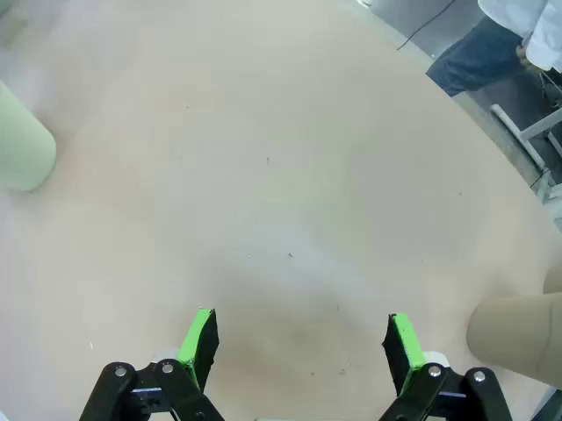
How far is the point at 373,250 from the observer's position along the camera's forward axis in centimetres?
26.4

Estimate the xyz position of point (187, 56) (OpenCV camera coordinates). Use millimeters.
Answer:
(-93, -165, 272)

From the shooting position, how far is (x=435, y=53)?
1412 millimetres

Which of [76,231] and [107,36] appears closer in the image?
[76,231]

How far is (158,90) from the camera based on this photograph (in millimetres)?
263

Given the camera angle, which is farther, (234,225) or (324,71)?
(324,71)

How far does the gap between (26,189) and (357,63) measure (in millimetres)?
354

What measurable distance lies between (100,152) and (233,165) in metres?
0.125

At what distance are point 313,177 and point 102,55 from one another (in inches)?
10.17

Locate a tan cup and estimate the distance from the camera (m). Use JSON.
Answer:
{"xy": [518, 333], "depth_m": 0.196}

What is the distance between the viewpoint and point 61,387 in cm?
21.0

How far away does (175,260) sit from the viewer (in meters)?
0.243

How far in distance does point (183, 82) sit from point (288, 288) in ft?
0.689

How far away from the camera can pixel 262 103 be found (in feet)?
0.895

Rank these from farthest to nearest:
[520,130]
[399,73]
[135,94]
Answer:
[520,130] > [399,73] > [135,94]

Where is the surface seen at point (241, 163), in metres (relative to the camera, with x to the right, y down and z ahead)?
(-0.033, -0.050, 0.261)

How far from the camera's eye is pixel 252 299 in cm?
24.5

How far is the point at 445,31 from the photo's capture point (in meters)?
1.466

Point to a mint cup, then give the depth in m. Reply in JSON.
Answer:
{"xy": [22, 145], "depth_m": 0.186}
